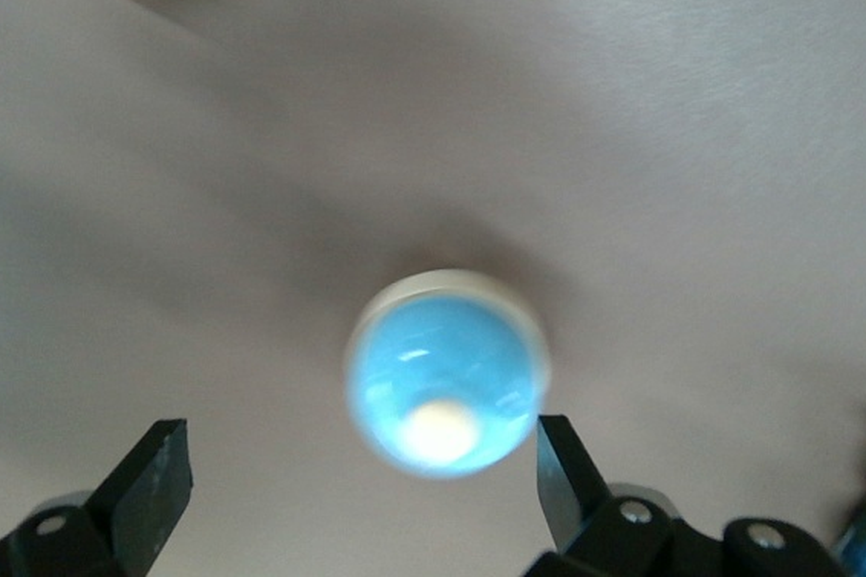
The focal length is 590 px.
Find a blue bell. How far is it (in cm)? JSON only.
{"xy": [446, 371], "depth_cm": 17.2}
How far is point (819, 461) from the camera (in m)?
0.197
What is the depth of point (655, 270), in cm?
18.6
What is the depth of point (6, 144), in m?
0.205
